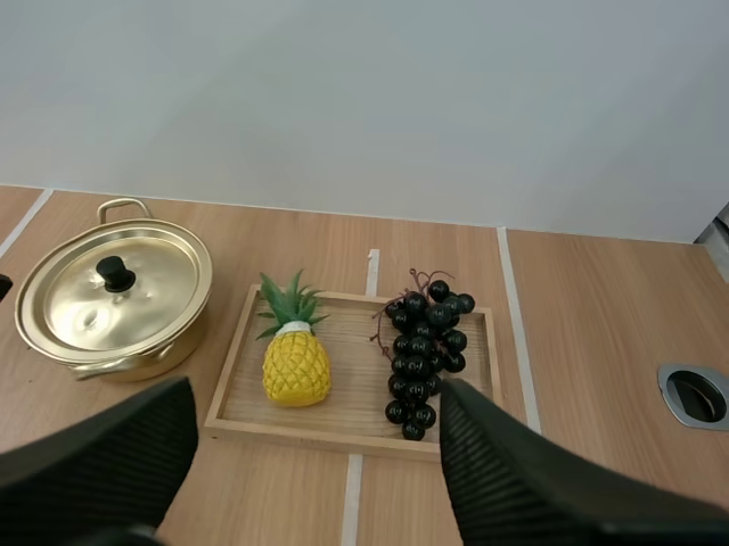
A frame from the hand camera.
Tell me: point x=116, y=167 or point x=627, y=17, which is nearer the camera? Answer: Point x=627, y=17.
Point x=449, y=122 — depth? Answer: 0.480 m.
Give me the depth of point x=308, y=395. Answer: 0.377 m.
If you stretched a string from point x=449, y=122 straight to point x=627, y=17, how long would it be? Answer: 0.179 m.
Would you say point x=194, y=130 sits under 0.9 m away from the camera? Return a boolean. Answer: True
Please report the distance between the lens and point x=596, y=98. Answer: 0.446 m.
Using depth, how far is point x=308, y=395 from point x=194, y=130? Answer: 0.338 m.
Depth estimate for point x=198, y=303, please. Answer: 0.402 m.
